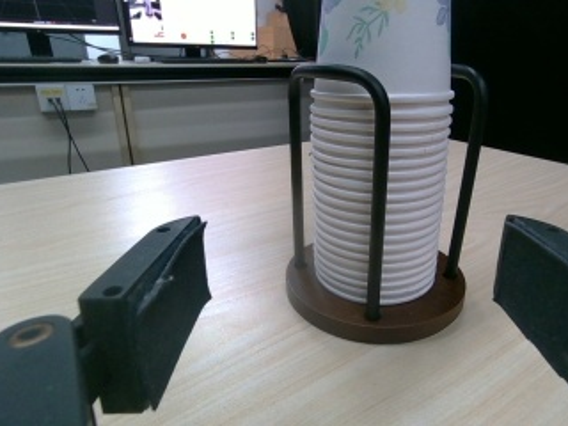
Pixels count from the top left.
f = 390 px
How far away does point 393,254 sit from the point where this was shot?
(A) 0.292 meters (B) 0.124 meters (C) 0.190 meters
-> (C)
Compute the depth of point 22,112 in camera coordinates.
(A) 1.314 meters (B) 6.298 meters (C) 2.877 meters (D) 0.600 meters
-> (A)
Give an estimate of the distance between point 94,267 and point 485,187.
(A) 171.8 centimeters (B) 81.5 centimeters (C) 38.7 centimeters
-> (C)
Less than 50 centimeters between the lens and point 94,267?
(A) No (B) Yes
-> (B)
